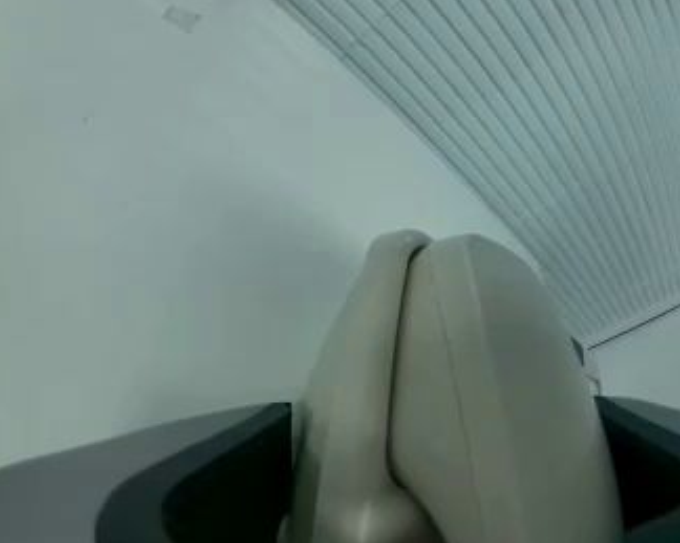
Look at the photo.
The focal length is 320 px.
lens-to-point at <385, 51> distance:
32.8 centimeters
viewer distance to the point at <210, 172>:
15.2 centimeters
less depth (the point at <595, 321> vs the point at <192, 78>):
the point at <192, 78>
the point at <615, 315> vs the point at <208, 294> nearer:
the point at <208, 294>
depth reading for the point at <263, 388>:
12.1 centimeters
